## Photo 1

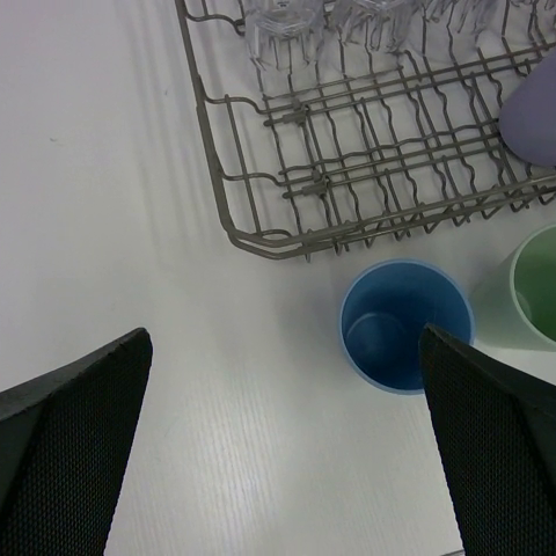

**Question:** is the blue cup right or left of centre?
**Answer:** right

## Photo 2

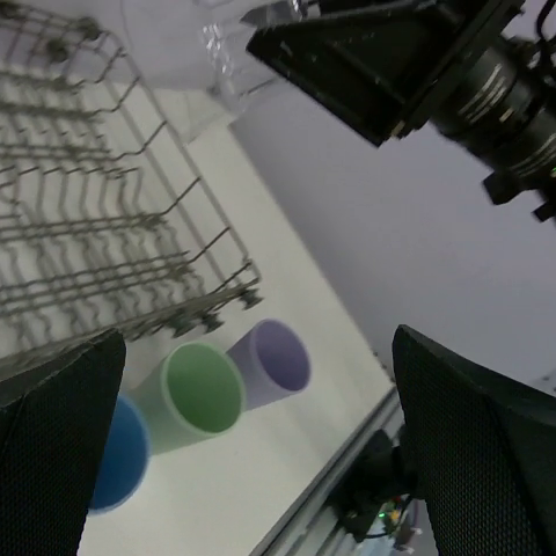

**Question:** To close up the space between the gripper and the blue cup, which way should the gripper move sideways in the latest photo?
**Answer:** left

